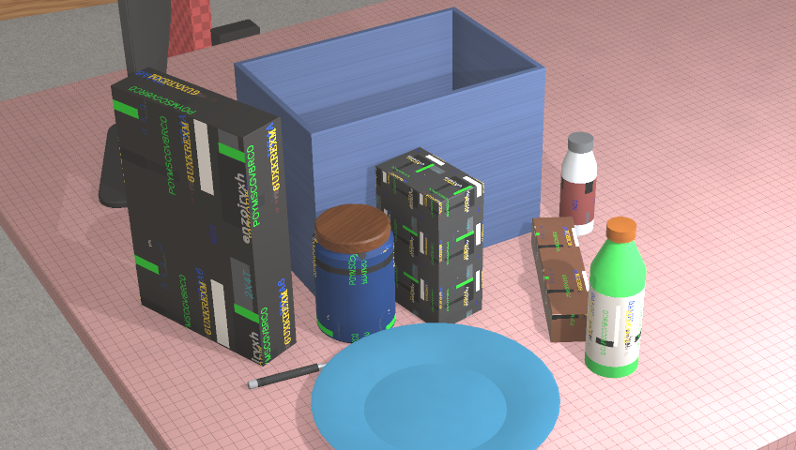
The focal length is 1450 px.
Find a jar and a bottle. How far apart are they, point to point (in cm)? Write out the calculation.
Jar: pixel (354, 272), depth: about 153.5 cm
Bottle: pixel (579, 182), depth: about 172.7 cm
Difference across the image: about 28.0 cm
Depth difference = 172.7 - 153.5 = 19.2 cm
Straight-line distance = sqrt(difference across the image^2 + depth difference^2) = sqrt(28.0^2 + 19.2^2) = 34.0 cm
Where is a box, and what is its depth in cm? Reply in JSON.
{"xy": [560, 277], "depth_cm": 162.4}
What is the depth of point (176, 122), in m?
1.47
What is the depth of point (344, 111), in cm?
179.1
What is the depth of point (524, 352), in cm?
154.5
